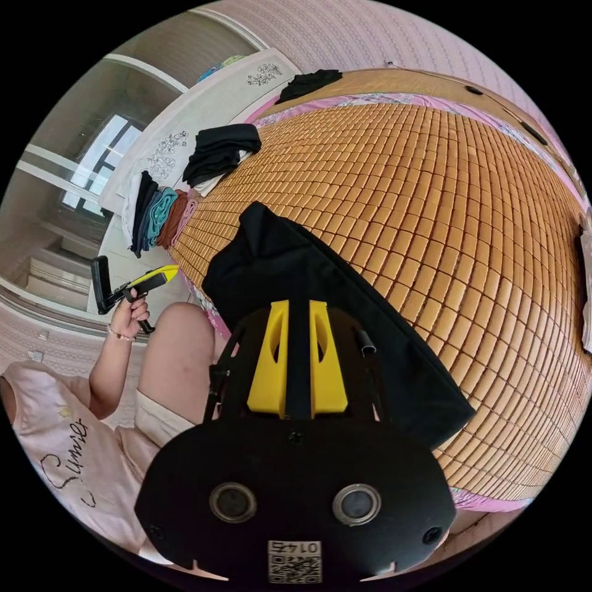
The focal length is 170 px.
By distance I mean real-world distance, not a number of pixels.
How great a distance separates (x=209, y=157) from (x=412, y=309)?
0.697 m

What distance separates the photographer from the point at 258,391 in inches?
2.49

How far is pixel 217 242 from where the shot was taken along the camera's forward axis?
400 mm

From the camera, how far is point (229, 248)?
35.0 centimetres

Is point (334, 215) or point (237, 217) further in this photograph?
point (237, 217)

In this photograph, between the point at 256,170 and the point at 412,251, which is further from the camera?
the point at 256,170

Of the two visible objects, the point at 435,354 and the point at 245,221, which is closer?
the point at 435,354

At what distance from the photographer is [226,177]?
0.526m

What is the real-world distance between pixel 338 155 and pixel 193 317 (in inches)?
18.81

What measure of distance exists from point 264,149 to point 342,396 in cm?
68.5

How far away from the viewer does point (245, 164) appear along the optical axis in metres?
0.472

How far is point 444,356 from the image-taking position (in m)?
0.139

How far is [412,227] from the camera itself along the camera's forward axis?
0.186 m

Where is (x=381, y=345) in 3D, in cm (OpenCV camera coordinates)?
(9.2, 4.6, 17.5)

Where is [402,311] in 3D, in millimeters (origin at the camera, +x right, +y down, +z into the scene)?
(117, 9, 174)

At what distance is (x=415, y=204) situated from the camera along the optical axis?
0.620 ft

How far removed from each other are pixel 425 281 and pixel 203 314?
0.427 m

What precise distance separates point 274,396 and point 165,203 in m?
0.757

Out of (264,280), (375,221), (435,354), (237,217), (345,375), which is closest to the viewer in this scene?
(345,375)

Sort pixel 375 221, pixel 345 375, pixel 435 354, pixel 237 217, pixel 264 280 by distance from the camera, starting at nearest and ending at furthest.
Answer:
1. pixel 345 375
2. pixel 435 354
3. pixel 375 221
4. pixel 264 280
5. pixel 237 217

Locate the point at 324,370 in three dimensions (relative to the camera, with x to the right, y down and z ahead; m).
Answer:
(0.011, 0.029, 0.071)

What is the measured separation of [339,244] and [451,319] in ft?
0.568

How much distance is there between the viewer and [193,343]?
326 mm
